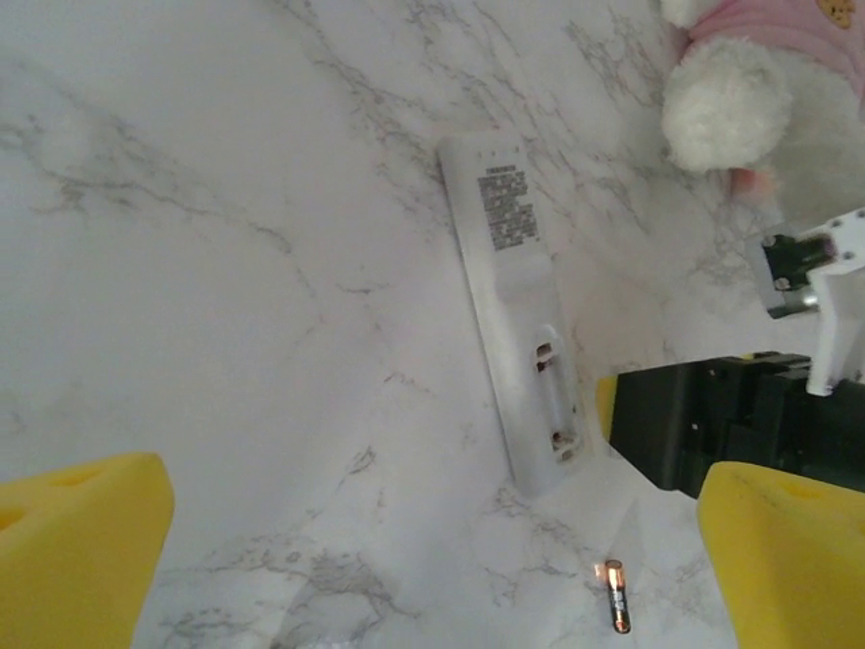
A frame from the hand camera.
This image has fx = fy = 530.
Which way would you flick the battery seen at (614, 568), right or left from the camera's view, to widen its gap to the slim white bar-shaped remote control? right
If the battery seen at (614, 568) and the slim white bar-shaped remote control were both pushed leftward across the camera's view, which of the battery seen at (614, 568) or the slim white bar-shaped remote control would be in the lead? the slim white bar-shaped remote control
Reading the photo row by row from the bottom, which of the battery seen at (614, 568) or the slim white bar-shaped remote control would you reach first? the battery
